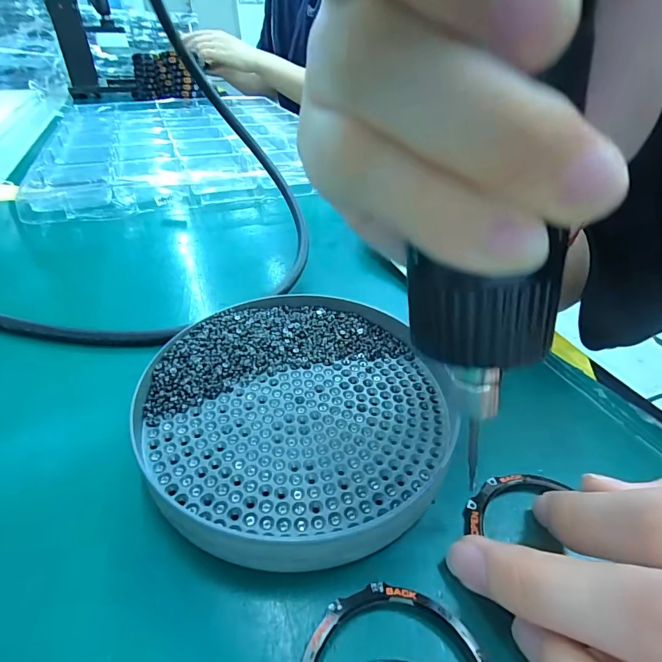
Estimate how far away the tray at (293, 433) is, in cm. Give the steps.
Edges: (130, 433), (458, 433)
Physical size ≈ 12.5 cm
Size in pixels = 458 - 130 = 328 px
Focal length ≈ 400 px
Distance = focal length × physical size / size in pixels = 400 × 12.5 / 328 = 15.2 cm
